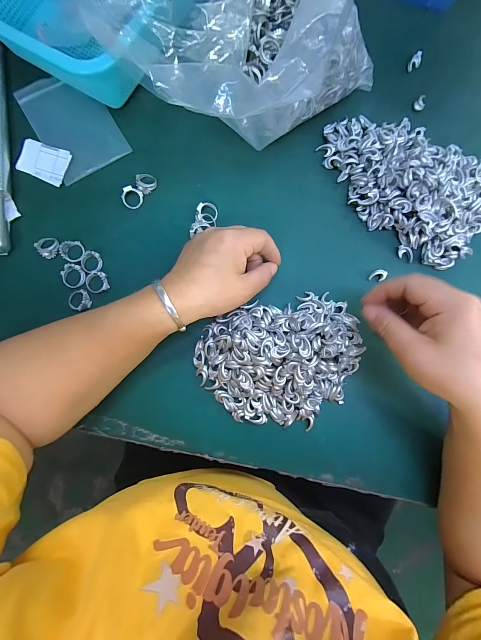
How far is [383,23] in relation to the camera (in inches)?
13.11

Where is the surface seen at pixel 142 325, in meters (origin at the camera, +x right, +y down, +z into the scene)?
(-0.080, 0.005, 0.230)

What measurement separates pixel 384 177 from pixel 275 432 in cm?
28.6

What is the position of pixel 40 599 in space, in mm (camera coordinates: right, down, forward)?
(-94, 131, 132)

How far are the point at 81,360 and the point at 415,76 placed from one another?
47.0 centimetres

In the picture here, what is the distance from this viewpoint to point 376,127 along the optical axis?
1.014 feet

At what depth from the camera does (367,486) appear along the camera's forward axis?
278mm

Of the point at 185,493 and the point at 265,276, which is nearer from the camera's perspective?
the point at 185,493

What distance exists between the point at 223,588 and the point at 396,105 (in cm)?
48.0

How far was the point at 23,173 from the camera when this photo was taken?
0.992 ft

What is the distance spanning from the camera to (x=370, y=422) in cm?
28.6

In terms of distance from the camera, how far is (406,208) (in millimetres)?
292

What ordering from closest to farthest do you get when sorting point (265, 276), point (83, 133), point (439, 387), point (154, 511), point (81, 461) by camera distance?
point (154, 511)
point (439, 387)
point (265, 276)
point (83, 133)
point (81, 461)

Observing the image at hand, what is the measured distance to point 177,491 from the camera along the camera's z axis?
0.22 metres

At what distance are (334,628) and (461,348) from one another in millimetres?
203

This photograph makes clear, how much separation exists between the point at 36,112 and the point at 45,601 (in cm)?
41.8

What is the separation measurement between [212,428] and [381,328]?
0.18m

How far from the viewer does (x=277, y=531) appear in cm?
22.3

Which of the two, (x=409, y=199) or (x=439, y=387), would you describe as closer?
(x=439, y=387)

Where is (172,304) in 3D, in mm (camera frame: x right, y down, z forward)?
(-56, -13, 233)

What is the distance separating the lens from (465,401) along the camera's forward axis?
20.3 cm

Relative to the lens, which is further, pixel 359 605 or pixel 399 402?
pixel 399 402

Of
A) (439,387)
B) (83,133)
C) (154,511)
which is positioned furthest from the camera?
(83,133)
